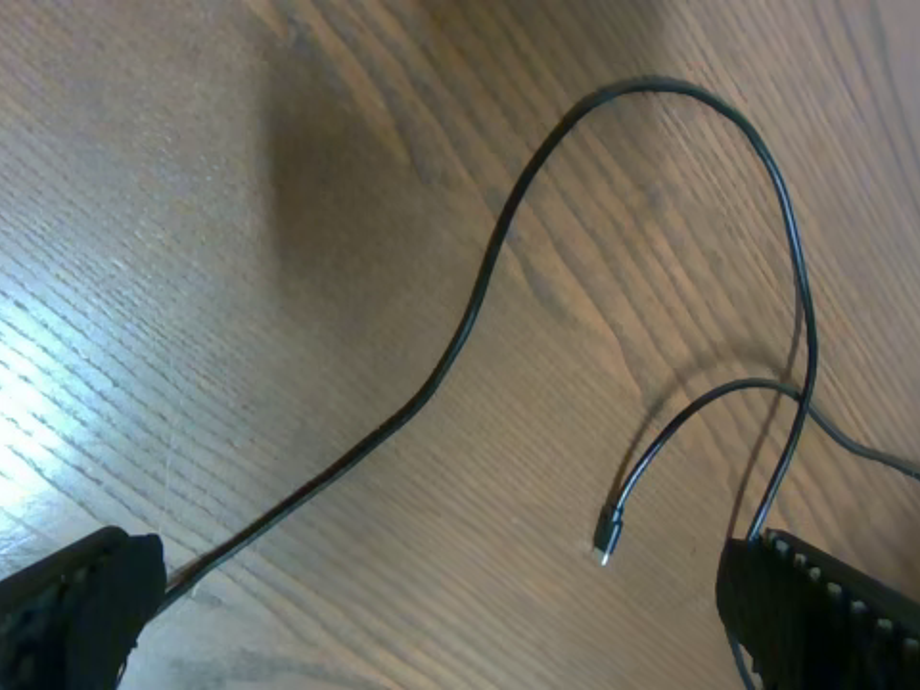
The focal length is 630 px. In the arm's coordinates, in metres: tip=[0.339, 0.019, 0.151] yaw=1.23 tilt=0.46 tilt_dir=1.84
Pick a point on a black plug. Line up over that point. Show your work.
Black plug: at (608, 528)
Spot straight below the gripper: (285, 357)
Error right in the image: about 0.155 m
Error up in the image: about -0.099 m
Image right, in the arm's axes = (cos(yaw), sin(yaw)) = (cos(1.23), sin(1.23)) = (0.334, 0.942)
Image up, in the arm's axes = (-sin(yaw), cos(yaw)) = (-0.942, 0.334)
Move = error right * image right + error up * image up = 0.155 * (0.334, 0.942) + (-0.099) * (-0.942, 0.334) = (0.145, 0.113) m
Target = tip + move = (0.339, 0.019) + (0.145, 0.113) = (0.484, 0.132) m
Distance to move = sqrt(0.145^2 + 0.113^2) = 0.184 m
Lined up already (within 0.02 m)? 0.184 >= 0.02, so no
